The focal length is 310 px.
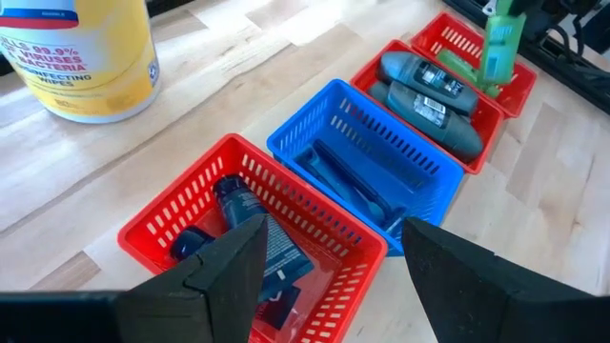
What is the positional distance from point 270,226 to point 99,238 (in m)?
0.135

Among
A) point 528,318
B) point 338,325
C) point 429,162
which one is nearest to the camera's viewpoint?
point 528,318

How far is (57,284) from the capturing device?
0.714ft

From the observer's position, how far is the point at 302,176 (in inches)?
9.88

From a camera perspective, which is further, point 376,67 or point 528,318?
point 376,67

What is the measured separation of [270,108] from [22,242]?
0.787 feet

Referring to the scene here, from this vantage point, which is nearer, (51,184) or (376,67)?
(51,184)

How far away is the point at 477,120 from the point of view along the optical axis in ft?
1.167

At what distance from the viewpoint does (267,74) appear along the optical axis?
36.5 cm

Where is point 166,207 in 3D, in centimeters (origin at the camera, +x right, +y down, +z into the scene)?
(-9.9, 2.3, 21.4)

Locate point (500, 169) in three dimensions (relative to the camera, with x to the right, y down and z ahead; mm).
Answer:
(246, -7, 389)

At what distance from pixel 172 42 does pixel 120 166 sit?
167 mm

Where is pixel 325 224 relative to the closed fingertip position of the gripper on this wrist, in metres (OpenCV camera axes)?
(0.004, 0.022, 0.142)

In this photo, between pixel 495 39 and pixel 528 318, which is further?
pixel 495 39

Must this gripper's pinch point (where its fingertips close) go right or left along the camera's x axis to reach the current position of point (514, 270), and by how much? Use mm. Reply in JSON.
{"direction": "right", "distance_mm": 35}

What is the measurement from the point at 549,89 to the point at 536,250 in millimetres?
316

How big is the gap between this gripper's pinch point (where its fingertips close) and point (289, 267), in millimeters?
122

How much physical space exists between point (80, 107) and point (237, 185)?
0.147 meters

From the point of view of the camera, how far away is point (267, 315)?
218 mm

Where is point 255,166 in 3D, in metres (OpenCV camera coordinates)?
(-0.041, -0.006, 0.247)

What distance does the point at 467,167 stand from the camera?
286mm

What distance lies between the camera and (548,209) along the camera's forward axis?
1.237 ft

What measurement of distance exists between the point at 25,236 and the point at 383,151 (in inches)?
12.27

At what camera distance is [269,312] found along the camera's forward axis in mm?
217

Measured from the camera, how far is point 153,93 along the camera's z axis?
301 mm

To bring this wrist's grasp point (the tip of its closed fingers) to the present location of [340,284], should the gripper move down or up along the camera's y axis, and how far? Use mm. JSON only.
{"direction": "down", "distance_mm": 69}

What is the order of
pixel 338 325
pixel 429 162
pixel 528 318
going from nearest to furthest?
pixel 528 318 < pixel 338 325 < pixel 429 162
